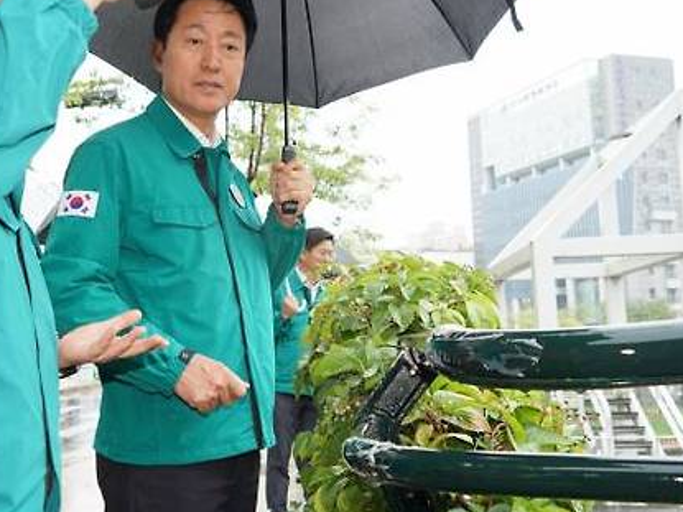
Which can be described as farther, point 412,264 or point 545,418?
point 412,264

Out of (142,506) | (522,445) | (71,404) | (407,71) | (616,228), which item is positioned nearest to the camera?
(522,445)

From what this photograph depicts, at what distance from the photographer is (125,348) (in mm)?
1739

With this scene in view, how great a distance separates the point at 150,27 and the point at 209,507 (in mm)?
1790

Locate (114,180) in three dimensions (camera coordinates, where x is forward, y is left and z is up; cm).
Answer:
(210, 56, 19)

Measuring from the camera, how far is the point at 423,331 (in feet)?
7.70

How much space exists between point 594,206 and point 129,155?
11.8ft

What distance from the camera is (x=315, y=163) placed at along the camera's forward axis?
750 inches

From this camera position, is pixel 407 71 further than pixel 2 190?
Yes

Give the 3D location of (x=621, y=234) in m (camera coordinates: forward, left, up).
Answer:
(4.74, -1.48, 0.11)

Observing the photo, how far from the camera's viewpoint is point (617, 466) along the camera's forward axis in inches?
25.6

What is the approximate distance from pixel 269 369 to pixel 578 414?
787 mm

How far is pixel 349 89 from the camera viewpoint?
343 cm

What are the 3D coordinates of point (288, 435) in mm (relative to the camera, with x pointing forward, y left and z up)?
(5945, 361, -1222)

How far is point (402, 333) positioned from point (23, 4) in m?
1.50

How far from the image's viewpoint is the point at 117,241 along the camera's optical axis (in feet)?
6.83

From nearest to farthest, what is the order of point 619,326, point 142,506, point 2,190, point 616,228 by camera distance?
point 619,326 < point 2,190 < point 142,506 < point 616,228

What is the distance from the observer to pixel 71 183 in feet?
6.86

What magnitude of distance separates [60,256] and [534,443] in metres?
1.11

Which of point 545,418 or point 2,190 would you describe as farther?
point 545,418

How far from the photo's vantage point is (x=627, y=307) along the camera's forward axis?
19.8 feet

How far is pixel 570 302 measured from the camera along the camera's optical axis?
8.47 metres

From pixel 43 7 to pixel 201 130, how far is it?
122 centimetres
